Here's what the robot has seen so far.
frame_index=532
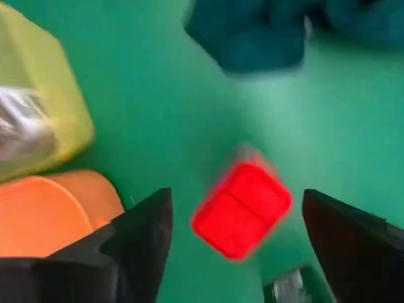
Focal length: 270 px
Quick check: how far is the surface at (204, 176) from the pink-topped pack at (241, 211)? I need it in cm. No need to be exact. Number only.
9
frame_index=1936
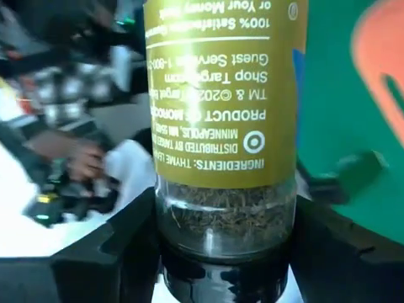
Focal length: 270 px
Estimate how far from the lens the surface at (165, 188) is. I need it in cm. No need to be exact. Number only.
8
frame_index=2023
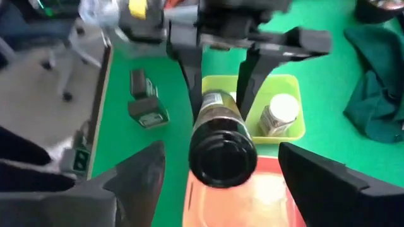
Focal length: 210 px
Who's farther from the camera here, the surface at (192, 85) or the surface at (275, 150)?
surface at (275, 150)
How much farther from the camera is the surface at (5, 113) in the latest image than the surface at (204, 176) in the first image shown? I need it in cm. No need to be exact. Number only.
128
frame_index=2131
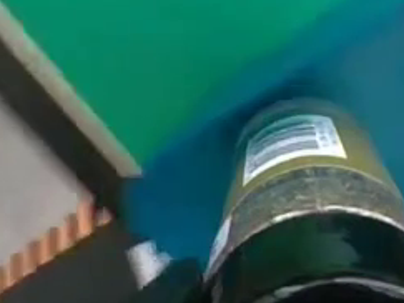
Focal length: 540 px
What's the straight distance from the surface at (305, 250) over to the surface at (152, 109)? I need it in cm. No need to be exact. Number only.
13
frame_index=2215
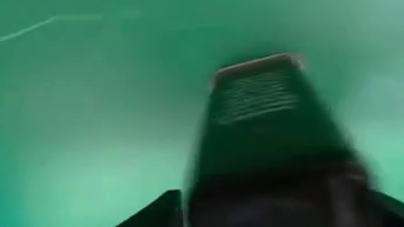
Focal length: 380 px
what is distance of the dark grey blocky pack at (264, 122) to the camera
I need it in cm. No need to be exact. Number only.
8
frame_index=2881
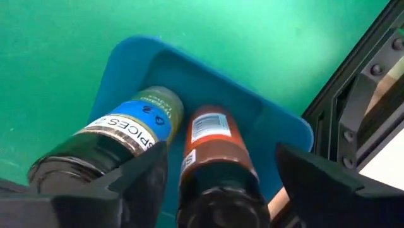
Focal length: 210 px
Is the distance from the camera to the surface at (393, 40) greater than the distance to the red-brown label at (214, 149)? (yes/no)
yes
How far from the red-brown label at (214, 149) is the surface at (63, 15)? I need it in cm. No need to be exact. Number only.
16
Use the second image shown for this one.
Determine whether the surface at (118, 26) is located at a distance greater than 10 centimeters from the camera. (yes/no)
yes
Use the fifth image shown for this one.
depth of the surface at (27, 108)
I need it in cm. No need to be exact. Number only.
14
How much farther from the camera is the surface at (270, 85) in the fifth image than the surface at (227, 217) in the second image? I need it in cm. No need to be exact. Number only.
3
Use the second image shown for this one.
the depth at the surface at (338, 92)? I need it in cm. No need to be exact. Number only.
35
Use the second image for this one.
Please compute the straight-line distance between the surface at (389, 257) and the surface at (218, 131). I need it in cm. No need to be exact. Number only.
5
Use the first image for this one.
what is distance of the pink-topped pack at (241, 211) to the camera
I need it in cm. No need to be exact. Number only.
19
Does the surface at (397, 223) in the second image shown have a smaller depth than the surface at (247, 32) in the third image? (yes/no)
no
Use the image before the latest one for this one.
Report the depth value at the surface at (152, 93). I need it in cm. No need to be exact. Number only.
14
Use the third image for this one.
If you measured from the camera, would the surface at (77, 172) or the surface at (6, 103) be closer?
surface at (77, 172)
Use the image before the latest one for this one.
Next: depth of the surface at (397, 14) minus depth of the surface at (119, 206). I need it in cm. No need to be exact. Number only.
-3
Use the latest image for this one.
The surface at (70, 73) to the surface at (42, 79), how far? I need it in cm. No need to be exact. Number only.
3
